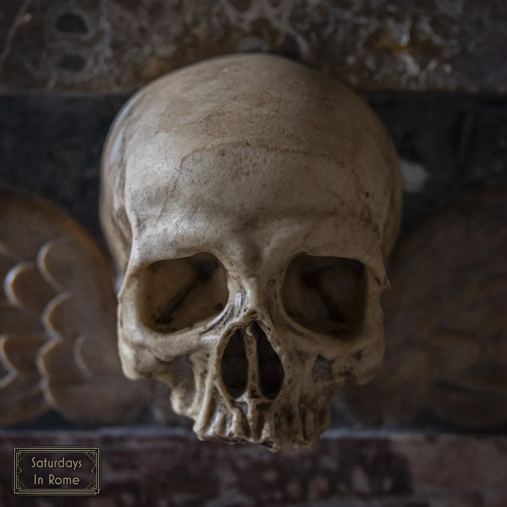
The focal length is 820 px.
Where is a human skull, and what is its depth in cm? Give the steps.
Pixel: (250, 243)
Edges: (241, 58), (265, 444)
Apparent span = sqrt((265 - 241)^2 + (444 - 58)^2) = 387 px
True span ≈ 17.8 cm
Distance from the camera = focal length * true span / apparent span = 820 * 17.8 / 387 = 37.7 cm
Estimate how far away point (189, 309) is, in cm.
39.6
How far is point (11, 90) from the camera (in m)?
0.438
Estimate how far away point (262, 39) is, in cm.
44.1
